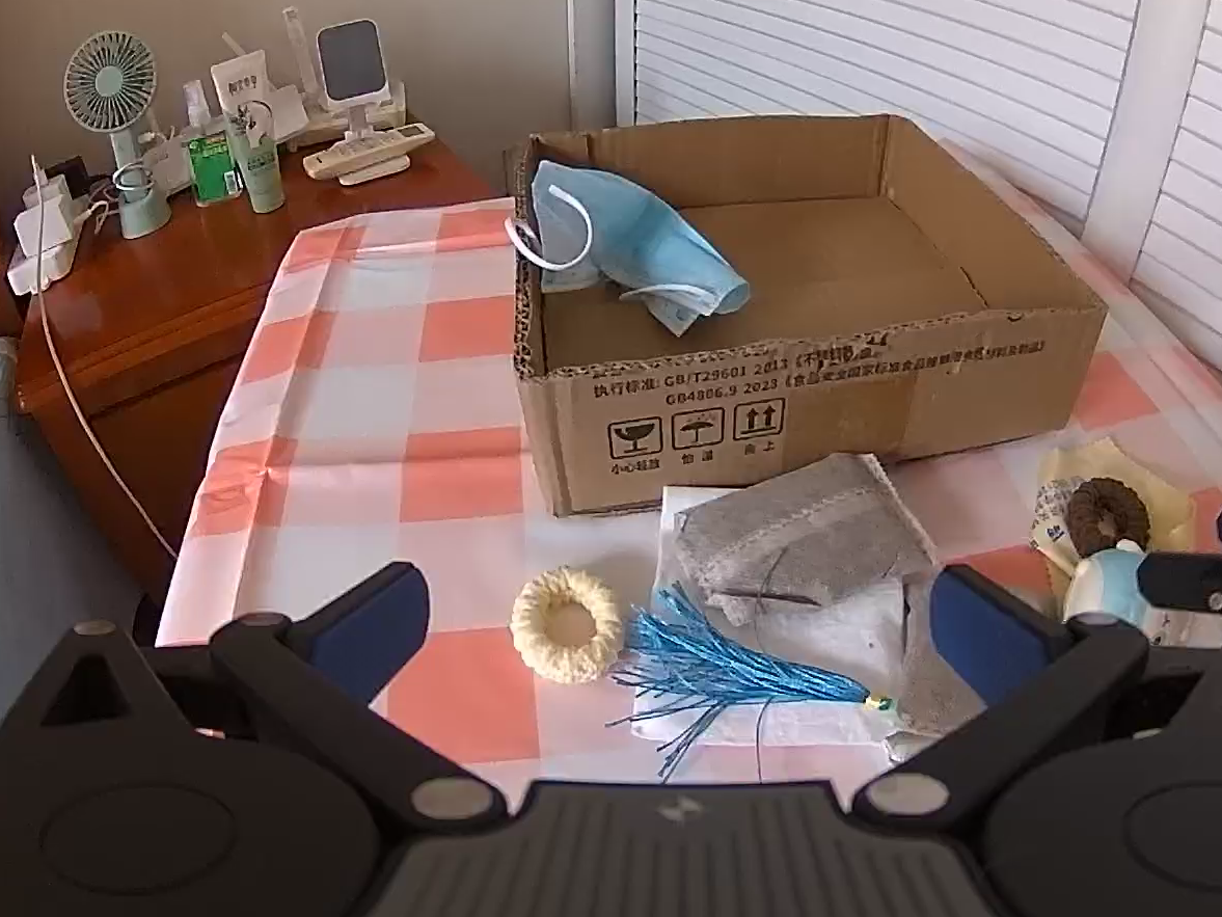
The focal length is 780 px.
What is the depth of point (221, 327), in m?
0.554
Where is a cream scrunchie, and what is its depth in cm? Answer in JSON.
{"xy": [564, 587], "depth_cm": 28.5}
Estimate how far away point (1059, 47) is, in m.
0.523
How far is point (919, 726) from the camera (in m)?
0.223
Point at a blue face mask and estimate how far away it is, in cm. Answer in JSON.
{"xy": [645, 225], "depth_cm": 41.2}
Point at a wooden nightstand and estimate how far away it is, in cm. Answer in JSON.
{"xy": [155, 320], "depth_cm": 53.1}
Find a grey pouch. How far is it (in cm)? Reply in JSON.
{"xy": [823, 531], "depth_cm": 29.0}
